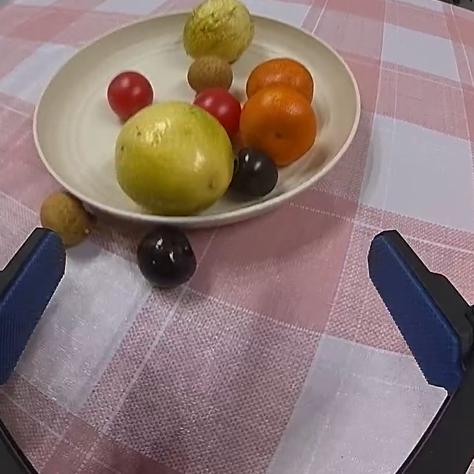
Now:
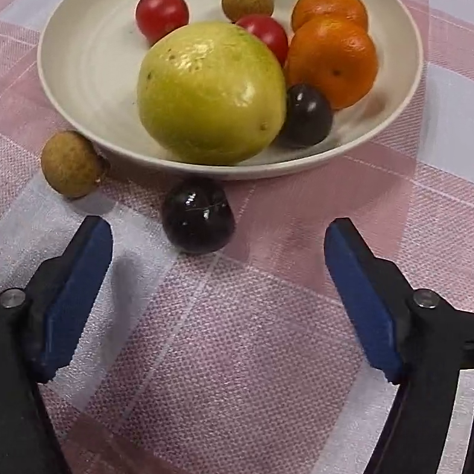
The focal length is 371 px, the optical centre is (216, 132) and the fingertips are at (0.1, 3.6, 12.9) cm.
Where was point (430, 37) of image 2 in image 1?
[379, 89]
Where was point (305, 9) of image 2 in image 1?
[256, 80]
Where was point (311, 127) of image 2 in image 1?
[257, 182]
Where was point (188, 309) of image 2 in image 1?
[161, 331]
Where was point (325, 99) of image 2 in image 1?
[269, 158]
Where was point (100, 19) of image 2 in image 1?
[86, 91]
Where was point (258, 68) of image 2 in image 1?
[205, 140]
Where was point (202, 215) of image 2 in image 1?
[168, 256]
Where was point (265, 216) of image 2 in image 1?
[224, 256]
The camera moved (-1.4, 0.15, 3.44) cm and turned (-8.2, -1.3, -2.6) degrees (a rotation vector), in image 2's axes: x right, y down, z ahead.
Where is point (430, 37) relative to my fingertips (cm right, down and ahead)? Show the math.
Match in image 1: (379, 89)
Lens distortion: too large to triangulate
Estimated depth ≈ 21.4 cm
Right of the camera ≈ 14.4 cm
Down from the camera ≈ -6.4 cm
Offset = (right, down, depth) - fingertips = (14.4, -6.4, 21.4) - (0.1, 3.6, 12.9) = (14.3, -10.0, 8.5) cm
Is that point where the fingertips would close? no
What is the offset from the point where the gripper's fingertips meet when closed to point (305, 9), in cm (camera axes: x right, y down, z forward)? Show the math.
Match in image 1: (256, 80)
Lens distortion: too large to triangulate
Estimated depth ≈ 17.6 cm
Right of the camera ≈ 4.5 cm
Down from the camera ≈ -6.2 cm
Offset = (right, down, depth) - fingertips = (4.5, -6.2, 17.6) - (0.1, 3.6, 12.9) = (4.4, -9.8, 4.7) cm
Is that point where the fingertips would close? no
